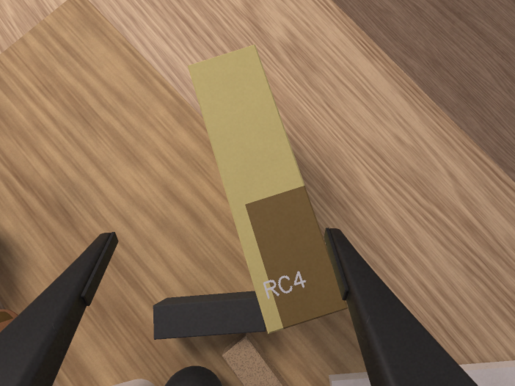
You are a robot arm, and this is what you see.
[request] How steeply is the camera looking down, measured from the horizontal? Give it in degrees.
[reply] roughly 81°
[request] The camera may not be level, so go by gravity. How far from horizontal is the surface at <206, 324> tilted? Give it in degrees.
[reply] roughly 0°
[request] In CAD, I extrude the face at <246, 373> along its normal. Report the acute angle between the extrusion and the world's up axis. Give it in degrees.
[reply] roughly 0°
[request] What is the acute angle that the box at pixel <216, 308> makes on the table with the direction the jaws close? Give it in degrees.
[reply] roughly 4°
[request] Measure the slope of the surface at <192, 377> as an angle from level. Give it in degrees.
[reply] roughly 66°
